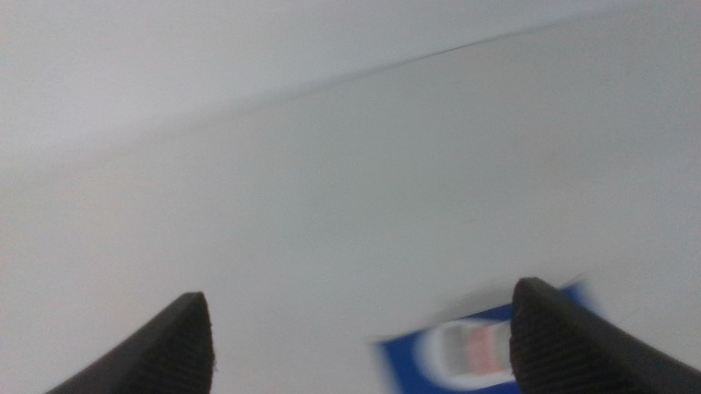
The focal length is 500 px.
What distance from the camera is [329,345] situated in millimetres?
465

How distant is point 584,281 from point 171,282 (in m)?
0.401

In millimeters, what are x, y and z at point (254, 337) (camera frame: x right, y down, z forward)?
(-90, 133, 471)

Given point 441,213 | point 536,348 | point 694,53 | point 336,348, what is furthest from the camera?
point 694,53

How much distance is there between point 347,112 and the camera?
58.9 centimetres

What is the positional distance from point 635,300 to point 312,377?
12.00 inches

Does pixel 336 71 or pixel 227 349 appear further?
pixel 336 71

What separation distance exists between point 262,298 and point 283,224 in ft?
0.259

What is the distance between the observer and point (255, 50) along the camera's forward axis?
52.9cm

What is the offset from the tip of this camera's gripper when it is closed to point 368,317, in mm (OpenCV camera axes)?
(14, 84, 354)

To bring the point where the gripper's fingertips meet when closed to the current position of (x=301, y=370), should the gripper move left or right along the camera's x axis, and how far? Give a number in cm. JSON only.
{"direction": "left", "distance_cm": 4.8}

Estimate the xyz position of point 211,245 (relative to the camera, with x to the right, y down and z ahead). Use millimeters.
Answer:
(-143, 50, 514)

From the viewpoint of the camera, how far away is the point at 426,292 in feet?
1.576

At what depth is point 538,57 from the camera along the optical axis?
60.0cm

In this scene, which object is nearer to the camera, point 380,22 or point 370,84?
point 380,22

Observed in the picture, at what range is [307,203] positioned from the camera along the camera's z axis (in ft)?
1.740

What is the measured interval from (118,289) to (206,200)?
12.3 centimetres

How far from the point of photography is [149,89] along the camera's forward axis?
1.724 ft

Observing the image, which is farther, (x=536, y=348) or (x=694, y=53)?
(x=694, y=53)

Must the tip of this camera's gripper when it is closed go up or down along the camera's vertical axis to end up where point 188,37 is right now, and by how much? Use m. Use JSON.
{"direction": "up", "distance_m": 0.185}

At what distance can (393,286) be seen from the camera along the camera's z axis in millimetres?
485

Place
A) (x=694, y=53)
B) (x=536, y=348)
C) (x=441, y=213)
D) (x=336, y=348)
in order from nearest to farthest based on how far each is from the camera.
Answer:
(x=536, y=348) → (x=336, y=348) → (x=441, y=213) → (x=694, y=53)

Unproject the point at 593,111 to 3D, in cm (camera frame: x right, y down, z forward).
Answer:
(27.1, -9.6, 55.7)

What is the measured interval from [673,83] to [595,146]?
130mm

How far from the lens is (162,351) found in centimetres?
9.1

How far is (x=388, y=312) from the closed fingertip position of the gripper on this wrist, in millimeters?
365

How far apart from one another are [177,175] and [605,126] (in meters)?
0.475
